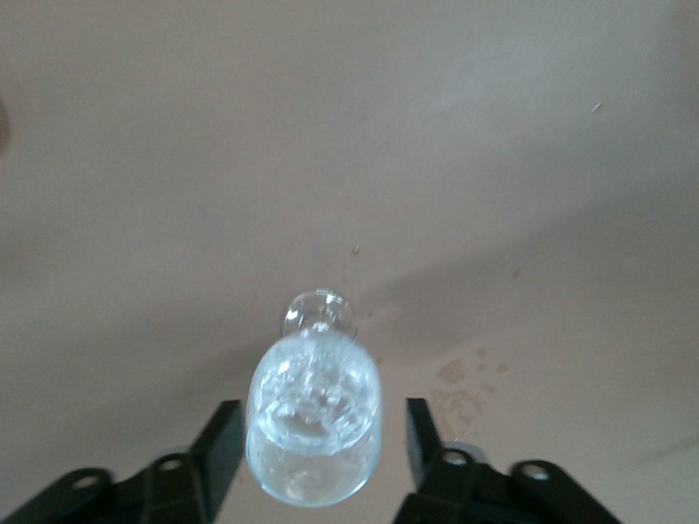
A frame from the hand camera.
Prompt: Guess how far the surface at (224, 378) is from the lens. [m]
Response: 0.396 m

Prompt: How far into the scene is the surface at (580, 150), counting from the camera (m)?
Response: 0.382 m

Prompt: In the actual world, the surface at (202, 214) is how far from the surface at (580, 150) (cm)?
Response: 34.6 cm

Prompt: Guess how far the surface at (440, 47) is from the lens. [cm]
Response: 36.4 cm

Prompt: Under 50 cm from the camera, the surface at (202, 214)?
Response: yes

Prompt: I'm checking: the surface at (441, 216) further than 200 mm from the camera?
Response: yes

